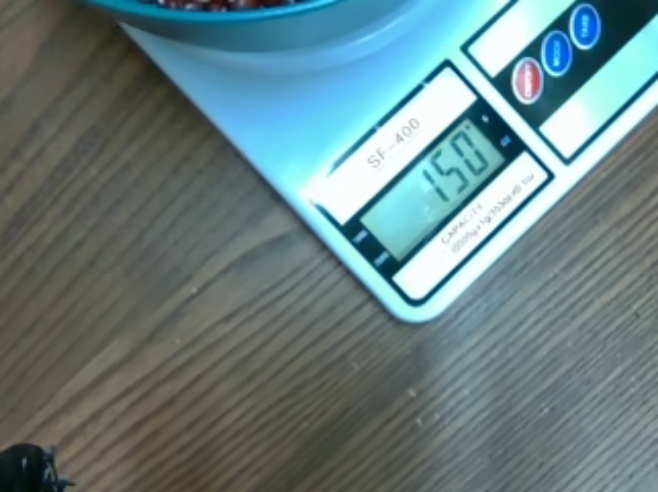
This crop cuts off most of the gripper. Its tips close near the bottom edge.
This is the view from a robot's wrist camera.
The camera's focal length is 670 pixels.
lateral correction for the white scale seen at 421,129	right
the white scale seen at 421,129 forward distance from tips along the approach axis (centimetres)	15
